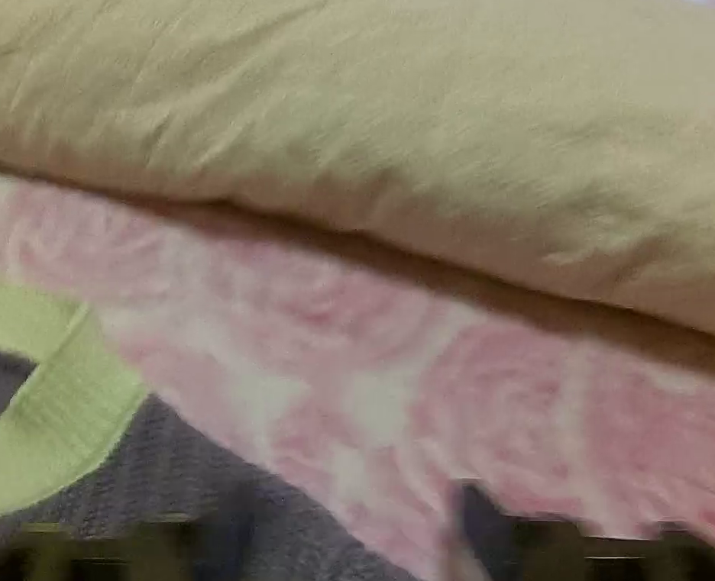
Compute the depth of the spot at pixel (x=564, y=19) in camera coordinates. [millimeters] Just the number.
267

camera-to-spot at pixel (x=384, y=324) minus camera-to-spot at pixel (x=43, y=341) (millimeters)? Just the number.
60

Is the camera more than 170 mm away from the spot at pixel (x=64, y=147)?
yes

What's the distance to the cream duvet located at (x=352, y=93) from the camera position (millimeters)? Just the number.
220

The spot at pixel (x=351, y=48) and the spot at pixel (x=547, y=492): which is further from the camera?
spot at pixel (x=351, y=48)

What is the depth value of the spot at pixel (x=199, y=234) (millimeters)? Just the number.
236

